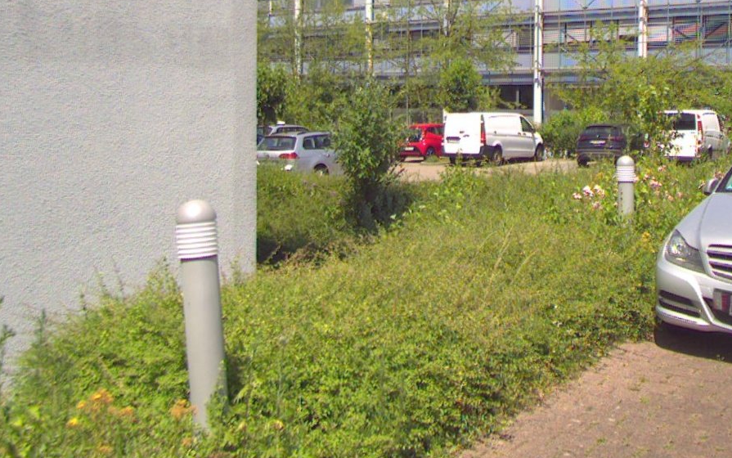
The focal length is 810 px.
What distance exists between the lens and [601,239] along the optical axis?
6.84 m

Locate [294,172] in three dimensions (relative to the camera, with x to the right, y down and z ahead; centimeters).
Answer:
(-158, -124, 1837)

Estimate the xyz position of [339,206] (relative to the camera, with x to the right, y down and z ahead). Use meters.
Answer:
(-0.50, -0.45, 16.19)

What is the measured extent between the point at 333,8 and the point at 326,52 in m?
5.08

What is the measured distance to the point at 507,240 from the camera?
6655 millimetres

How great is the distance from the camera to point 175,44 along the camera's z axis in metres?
7.87

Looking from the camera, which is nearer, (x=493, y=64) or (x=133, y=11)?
(x=133, y=11)

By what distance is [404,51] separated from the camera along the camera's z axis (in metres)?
40.5

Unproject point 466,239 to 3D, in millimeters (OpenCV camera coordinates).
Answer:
(824, 76, 6571)

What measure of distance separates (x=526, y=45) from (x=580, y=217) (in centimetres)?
3893

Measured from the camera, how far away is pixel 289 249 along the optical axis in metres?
15.8

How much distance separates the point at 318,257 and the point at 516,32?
111 feet

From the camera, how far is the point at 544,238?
22.8ft

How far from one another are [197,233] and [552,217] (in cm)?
354

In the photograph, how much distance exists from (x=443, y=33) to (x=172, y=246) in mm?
37083

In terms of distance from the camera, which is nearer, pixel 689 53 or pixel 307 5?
pixel 689 53

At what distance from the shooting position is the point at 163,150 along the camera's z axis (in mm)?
7920

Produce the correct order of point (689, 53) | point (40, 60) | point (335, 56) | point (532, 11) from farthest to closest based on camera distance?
point (335, 56), point (532, 11), point (689, 53), point (40, 60)

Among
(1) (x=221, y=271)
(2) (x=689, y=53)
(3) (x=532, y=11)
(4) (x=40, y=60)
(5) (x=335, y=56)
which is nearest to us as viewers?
(4) (x=40, y=60)

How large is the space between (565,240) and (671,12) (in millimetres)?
37016

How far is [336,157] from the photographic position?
15.3m

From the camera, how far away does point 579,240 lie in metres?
6.44

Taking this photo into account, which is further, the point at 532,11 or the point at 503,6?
the point at 532,11
